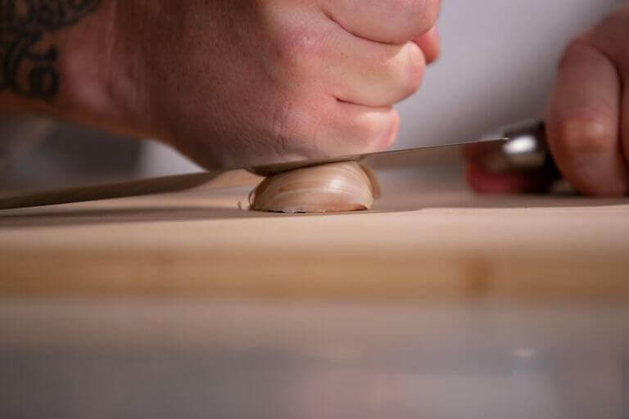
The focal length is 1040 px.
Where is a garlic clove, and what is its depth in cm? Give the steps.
Pixel: (318, 189)
Edge pixels: (249, 195), (377, 184)
Size in pixels = sqrt((377 - 249)^2 + (195 - 184)^2) = 128 px
Actual size: about 3.0 cm
Distance from the camera = focal length * actual size / size in pixels = 1040 * 3.0 / 128 = 24.4 cm
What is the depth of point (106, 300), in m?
0.20
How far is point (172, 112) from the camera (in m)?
0.29
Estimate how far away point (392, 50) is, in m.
0.28
